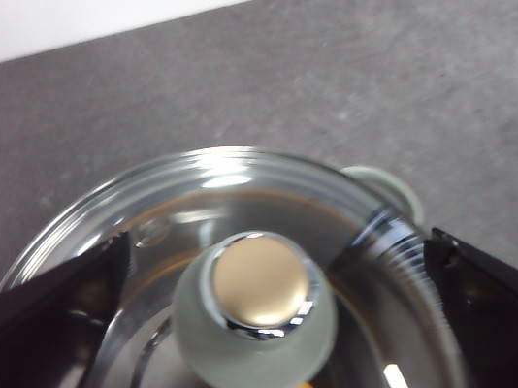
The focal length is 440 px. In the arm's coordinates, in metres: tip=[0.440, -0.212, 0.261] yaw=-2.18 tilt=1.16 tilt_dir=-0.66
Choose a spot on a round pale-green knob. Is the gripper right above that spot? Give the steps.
Round pale-green knob: pixel (255, 311)
Going straight down, the gripper lands at: (266, 323)
Offset right in the picture ≈ -0.004 m
Offset up in the picture ≈ 0.004 m
Picture right, in the arm's axes = (cos(yaw), sin(yaw)) = (cos(-2.18), sin(-2.18)) = (-0.572, -0.820)
Picture up, in the arm's axes = (-sin(yaw), cos(yaw)) = (0.820, -0.572)
Move = offset right × picture right + offset up × picture up = -0.004 × (-0.572, -0.820) + 0.004 × (0.820, -0.572) = (0.006, 0.001) m
New position = tip + move = (0.440, -0.212) + (0.006, 0.001) = (0.446, -0.211) m
Length of the move = √(0.006² + 0.001²) = 0.006 m
Lined up (within 0.02 m)? 0.006 < 0.02, so yes
